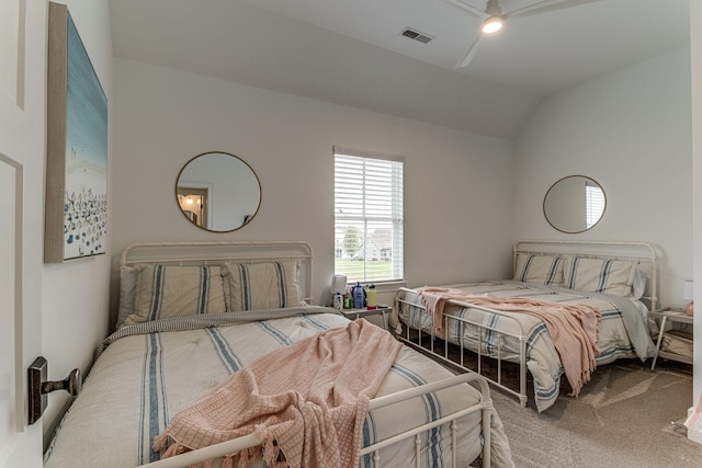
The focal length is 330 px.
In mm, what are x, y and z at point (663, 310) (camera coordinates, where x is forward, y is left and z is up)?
(2994, -2848, -701)

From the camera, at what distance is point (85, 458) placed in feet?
2.95

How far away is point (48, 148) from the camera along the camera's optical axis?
3.45 feet

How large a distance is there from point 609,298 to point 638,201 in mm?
1124

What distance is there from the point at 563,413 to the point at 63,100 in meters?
3.07

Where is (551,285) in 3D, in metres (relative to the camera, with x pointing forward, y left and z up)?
(3.66, -2.23, -0.58)

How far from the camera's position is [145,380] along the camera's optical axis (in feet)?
4.44

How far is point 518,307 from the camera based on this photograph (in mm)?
2477

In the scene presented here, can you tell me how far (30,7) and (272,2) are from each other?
206 cm

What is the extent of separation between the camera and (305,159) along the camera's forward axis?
10.2 feet

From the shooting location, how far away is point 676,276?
300cm

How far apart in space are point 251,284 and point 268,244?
0.51 metres

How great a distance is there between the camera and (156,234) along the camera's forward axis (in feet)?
8.36

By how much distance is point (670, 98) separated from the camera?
305 centimetres

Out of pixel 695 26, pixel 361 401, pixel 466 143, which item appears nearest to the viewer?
pixel 361 401

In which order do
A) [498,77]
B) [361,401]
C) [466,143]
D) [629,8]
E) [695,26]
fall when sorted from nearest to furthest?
1. [361,401]
2. [695,26]
3. [629,8]
4. [498,77]
5. [466,143]

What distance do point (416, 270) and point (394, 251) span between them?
340 millimetres

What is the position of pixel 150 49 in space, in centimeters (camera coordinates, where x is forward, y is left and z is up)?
(244, 149, 137)

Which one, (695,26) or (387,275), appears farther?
(387,275)

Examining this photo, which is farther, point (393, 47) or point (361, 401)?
point (393, 47)

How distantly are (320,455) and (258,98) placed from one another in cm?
278

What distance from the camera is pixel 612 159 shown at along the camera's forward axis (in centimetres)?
346

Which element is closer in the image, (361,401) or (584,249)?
(361,401)
